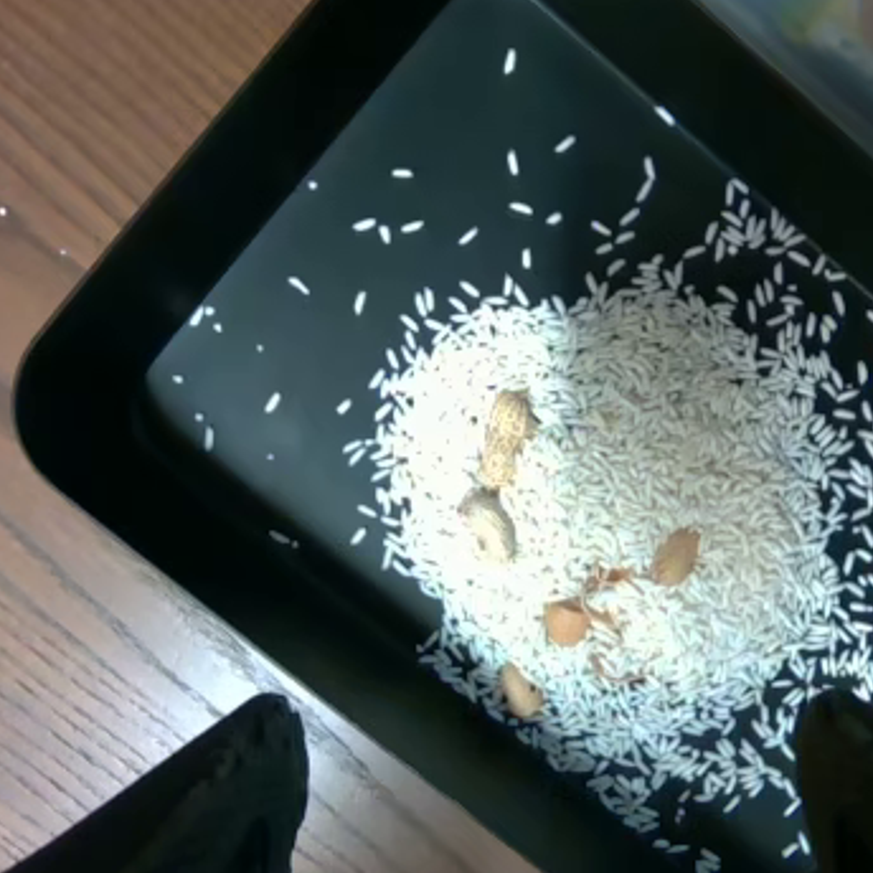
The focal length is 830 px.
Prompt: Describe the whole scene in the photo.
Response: A black tray sits on a wood-grain surface and holds a pile of white rice grains, with some scattered loosely around it. Several tan and brown pieces that look like peanuts and bits of shell or skin lie on the rice. Dark gripper fingers show at the bottom corners, and part of a translucent item is visible at the top right.

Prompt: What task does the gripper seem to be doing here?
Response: Possibly picking peanuts and shell pieces out of rice

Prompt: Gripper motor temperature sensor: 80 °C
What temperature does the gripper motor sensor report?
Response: 80 °C

Prompt: Forward gap along the gripper's axis between gripper tips and the black tray at (x=107, y=420), in cm? No need to be exact.
Response: 13 cm

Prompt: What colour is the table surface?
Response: The table surface is brown.

